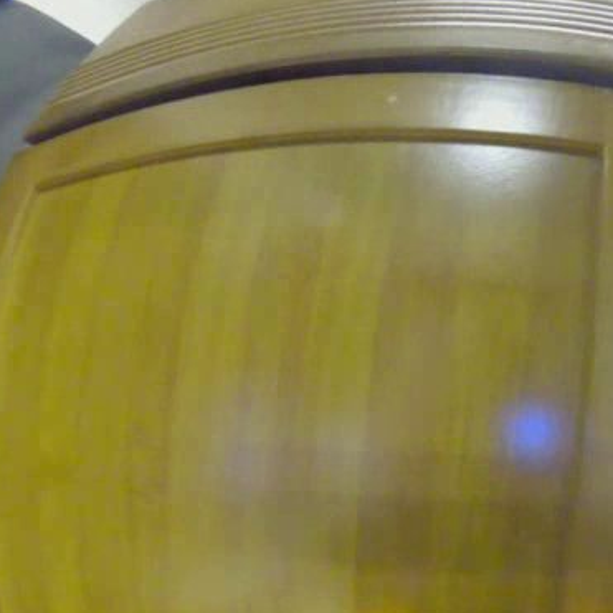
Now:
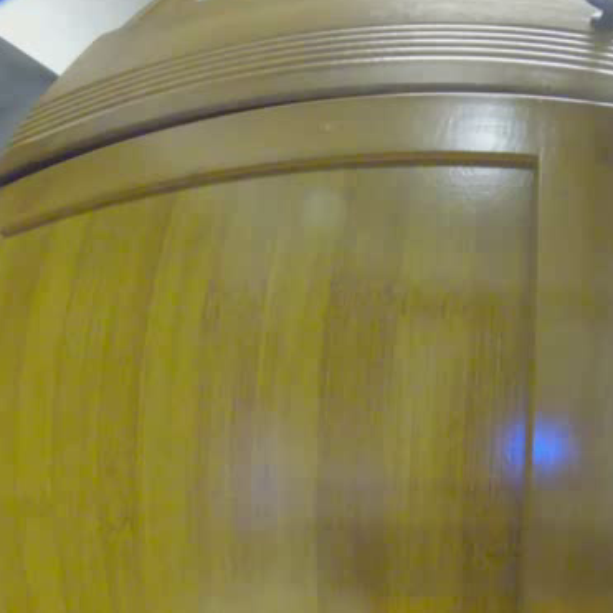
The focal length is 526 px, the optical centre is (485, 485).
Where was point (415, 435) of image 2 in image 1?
[467, 414]
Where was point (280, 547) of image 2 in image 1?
[307, 530]
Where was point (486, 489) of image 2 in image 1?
[541, 479]
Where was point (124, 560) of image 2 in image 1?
[137, 536]
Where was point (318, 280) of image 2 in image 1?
[368, 240]
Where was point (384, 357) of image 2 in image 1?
[437, 327]
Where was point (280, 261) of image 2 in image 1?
[327, 219]
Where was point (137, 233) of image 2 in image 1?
[174, 187]
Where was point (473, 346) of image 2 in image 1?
[537, 320]
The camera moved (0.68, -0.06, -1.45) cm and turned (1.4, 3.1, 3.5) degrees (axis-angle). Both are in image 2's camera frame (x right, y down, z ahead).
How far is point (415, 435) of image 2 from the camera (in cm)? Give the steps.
Match in image 1: (467, 414)
Lens distortion: too large to triangulate
Depth ≈ 14.9 cm
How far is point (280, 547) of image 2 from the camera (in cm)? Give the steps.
Match in image 1: (307, 530)
Lens distortion: too large to triangulate
Depth ≈ 15.0 cm
